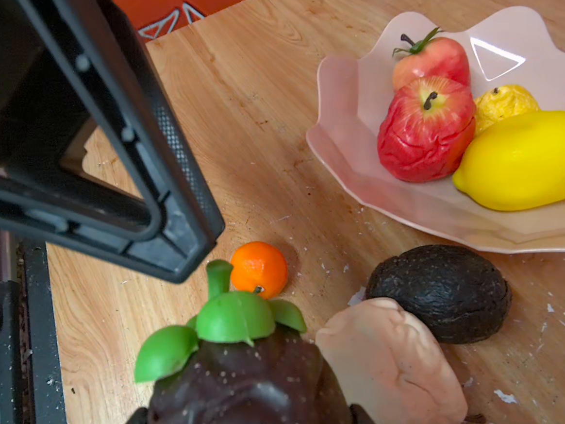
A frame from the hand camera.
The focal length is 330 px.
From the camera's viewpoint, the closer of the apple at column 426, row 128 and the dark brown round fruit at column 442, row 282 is the dark brown round fruit.
